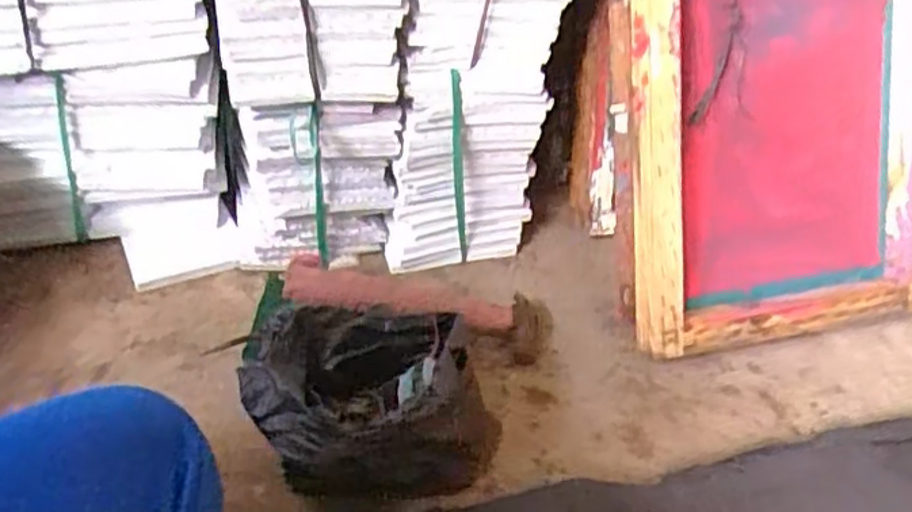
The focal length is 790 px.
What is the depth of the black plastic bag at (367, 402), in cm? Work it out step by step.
Endpoints: (240, 400), (483, 400)
Physical size ≈ 20.9 cm
Apparent size = 483 − 240 = 243 px
Distance from the camera = focal length × physical size ÷ apparent size = 790 × 20.9 ÷ 243 = 67.9 cm
